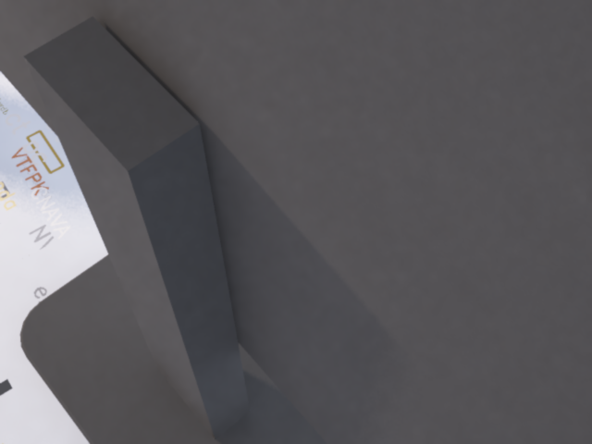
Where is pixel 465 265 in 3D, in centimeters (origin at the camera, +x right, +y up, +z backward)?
(3.3, -0.9, -16.4)

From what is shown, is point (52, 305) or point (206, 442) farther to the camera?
point (52, 305)

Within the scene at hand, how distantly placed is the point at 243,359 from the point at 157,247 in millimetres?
229

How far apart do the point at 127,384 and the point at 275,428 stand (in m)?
0.090

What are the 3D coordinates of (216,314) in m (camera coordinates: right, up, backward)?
(-0.033, -0.038, -0.343)

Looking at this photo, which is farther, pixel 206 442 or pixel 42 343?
pixel 42 343

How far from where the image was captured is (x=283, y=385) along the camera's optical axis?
367mm

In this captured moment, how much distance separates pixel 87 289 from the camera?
512 mm

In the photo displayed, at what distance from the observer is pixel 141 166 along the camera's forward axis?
234 mm

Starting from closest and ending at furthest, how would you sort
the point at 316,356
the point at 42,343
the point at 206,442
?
the point at 316,356 → the point at 206,442 → the point at 42,343

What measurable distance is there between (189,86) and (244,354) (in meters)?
0.282

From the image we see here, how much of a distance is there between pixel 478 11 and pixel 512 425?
0.111 m

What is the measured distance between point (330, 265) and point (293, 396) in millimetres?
152

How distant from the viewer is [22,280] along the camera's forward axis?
1.725 feet

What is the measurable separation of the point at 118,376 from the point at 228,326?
148mm

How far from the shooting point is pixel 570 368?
0.510 ft

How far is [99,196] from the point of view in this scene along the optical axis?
293mm

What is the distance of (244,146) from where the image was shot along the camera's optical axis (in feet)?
0.738

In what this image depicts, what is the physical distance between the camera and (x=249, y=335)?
1.187 feet

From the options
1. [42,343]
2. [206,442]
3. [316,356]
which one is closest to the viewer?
[316,356]

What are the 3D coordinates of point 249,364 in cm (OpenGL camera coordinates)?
(-2.7, -8.3, -48.6)

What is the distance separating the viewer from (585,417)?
6.37 inches
